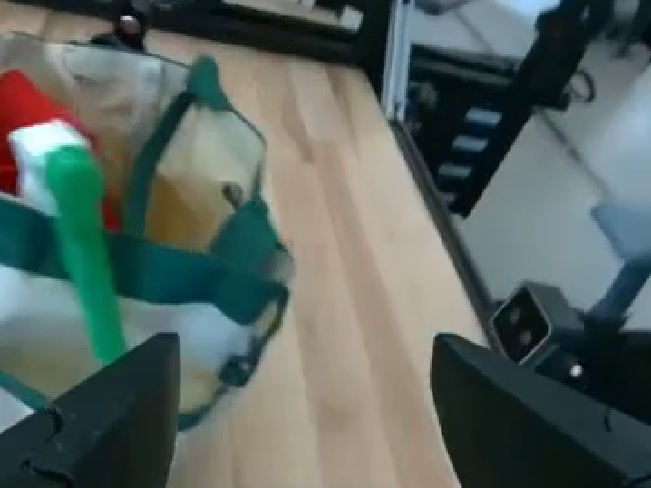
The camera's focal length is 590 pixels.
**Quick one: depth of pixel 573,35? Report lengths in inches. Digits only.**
30.3

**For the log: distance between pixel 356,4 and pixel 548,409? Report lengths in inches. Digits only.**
33.5

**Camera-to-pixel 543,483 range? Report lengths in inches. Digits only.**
3.0

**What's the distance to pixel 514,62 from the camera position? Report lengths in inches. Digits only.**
32.0

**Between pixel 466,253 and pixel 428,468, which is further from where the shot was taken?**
pixel 466,253

